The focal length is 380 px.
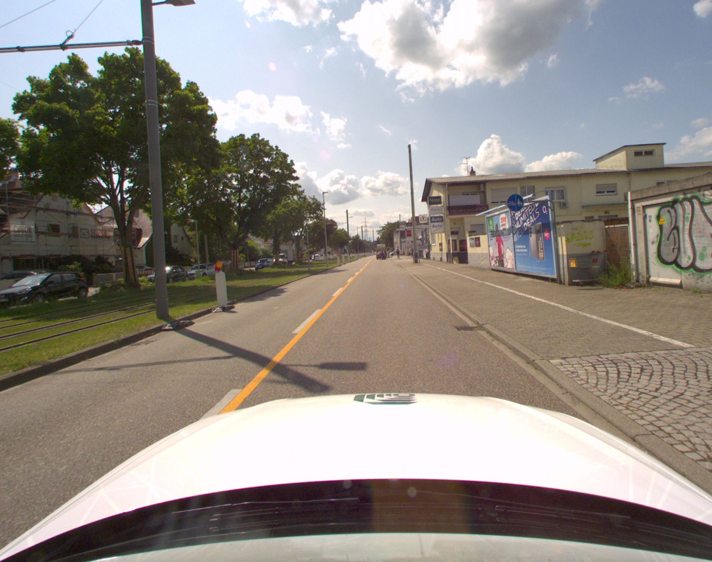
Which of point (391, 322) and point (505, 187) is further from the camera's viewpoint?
point (505, 187)

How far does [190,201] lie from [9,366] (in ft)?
106

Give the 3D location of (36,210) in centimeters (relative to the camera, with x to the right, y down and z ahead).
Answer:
(-2650, -592, 3280)

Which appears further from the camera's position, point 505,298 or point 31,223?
point 31,223

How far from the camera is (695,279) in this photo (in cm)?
841

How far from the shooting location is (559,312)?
774cm

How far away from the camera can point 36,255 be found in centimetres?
3335

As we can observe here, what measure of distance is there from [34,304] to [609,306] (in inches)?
763

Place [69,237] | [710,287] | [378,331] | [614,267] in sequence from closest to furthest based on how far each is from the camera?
[378,331]
[710,287]
[614,267]
[69,237]

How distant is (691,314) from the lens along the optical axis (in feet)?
20.7

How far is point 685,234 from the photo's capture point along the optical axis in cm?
850

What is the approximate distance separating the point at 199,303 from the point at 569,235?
1287 cm

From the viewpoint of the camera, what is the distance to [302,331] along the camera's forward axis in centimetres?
786

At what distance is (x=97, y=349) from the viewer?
7329 millimetres

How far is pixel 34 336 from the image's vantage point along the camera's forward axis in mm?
9525

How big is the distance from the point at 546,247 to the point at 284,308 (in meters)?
9.27

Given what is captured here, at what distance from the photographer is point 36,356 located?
6.90 metres

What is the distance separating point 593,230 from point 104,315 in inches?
635

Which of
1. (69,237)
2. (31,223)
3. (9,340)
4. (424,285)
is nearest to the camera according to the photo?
(9,340)

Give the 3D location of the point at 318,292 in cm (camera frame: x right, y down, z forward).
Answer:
(-140, 42, 1489)

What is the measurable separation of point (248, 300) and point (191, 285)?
13.0 metres

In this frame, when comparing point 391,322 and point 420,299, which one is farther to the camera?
point 420,299

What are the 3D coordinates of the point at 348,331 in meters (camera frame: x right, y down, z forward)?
(-0.11, 0.94, 7.40)
